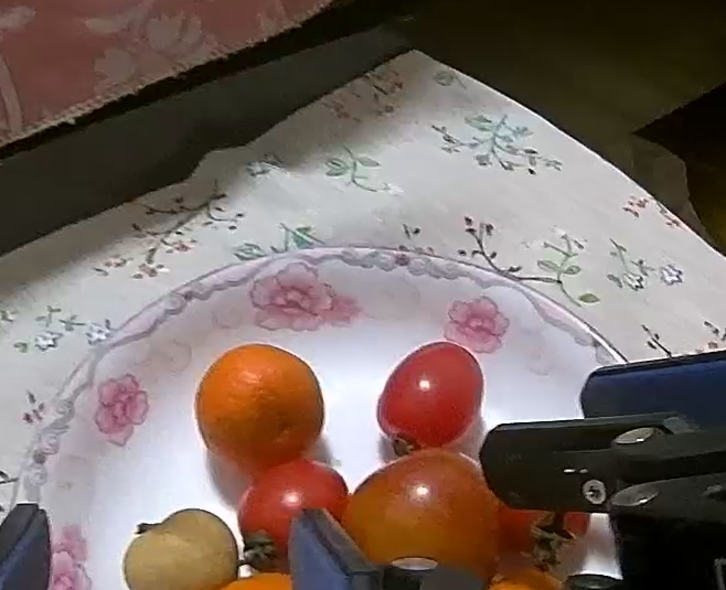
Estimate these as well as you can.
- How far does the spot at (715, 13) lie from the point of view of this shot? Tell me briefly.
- Looks like 24.0 inches.
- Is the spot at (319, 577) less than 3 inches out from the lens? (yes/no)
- No.
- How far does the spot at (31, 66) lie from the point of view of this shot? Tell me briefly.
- It's roughly 10.0 inches from the lens.
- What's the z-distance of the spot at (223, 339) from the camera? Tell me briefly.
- It's about 9.9 inches away.
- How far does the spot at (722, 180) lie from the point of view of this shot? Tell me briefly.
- Roughly 33.8 inches from the viewpoint.
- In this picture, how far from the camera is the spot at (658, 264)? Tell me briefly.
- Approximately 12.4 inches.
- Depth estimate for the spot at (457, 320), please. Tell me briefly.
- About 10.2 inches.
